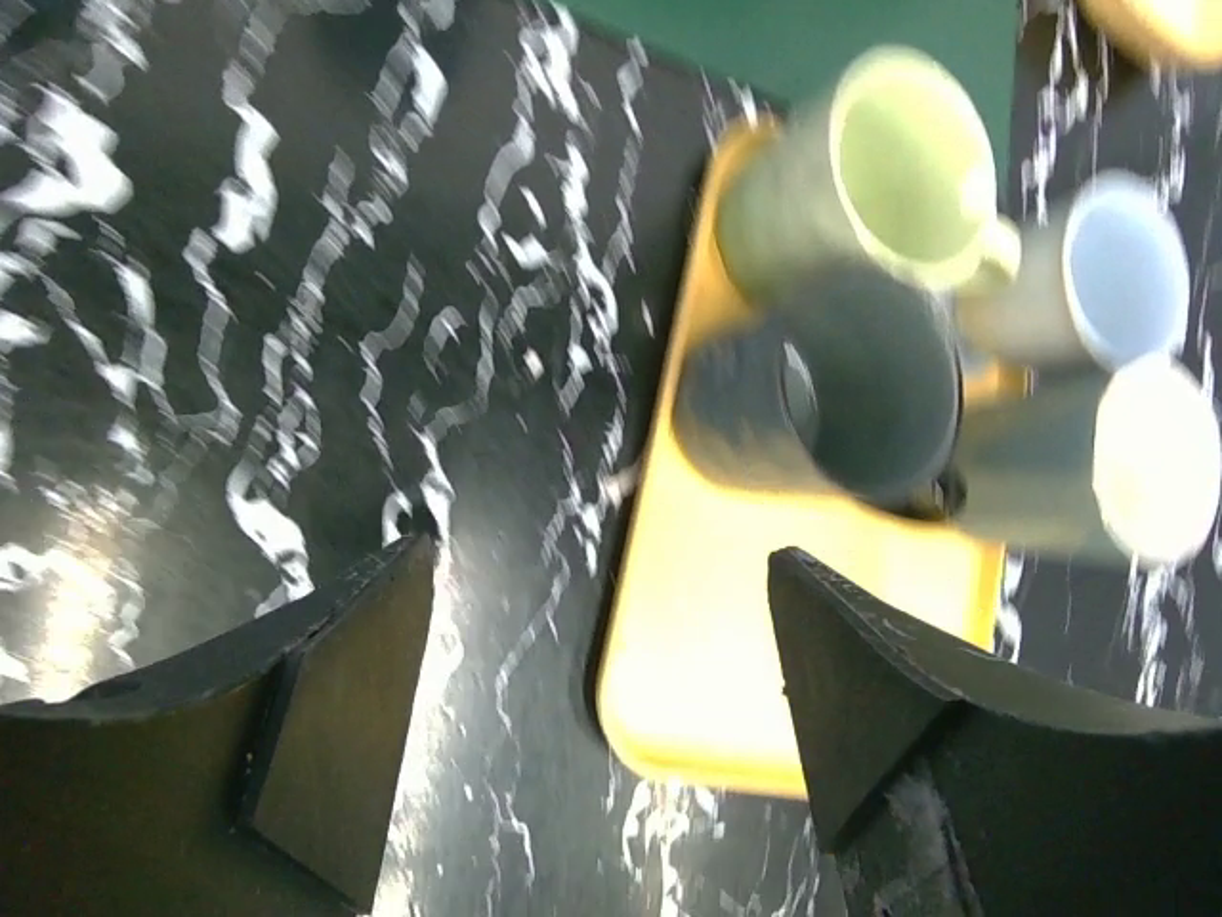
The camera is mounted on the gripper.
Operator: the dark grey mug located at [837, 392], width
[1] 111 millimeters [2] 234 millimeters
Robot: 1
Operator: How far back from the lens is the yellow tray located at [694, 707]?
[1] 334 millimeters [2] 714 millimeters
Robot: 1
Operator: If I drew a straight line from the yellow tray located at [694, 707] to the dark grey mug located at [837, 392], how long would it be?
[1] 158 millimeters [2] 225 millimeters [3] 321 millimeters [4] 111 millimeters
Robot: 1
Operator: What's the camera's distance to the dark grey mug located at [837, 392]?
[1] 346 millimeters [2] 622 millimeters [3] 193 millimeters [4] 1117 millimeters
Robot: 1
